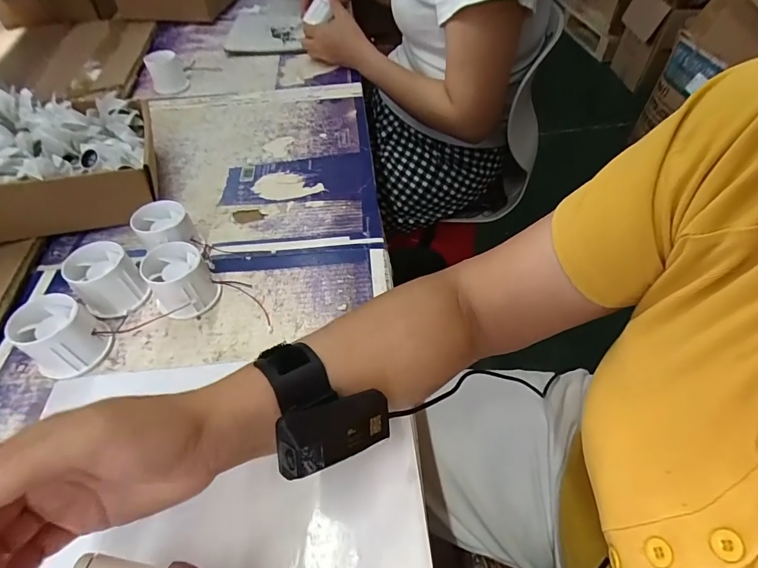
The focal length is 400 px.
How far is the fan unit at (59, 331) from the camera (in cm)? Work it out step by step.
Edges: (25, 303), (93, 368)
Physical span ≈ 8.0 cm
Span in pixels = √((93 - 25)² + (368 - 303)²) = 94 px
Distance = focal length × physical span / span in pixels = 400 × 8.0 / 94 = 34.0 cm
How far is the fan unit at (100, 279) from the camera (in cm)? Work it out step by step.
Edges: (80, 247), (132, 311)
Physical span ≈ 7.7 cm
Span in pixels = √((132 - 80)² + (311 - 247)²) = 82 px
Distance = focal length × physical span / span in pixels = 400 × 7.7 / 82 = 37.6 cm
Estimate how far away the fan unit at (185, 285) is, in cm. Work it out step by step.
Edges: (159, 245), (201, 315)
Physical span ≈ 7.6 cm
Span in pixels = √((201 - 159)² + (315 - 245)²) = 82 px
Distance = focal length × physical span / span in pixels = 400 × 7.6 / 82 = 37.1 cm
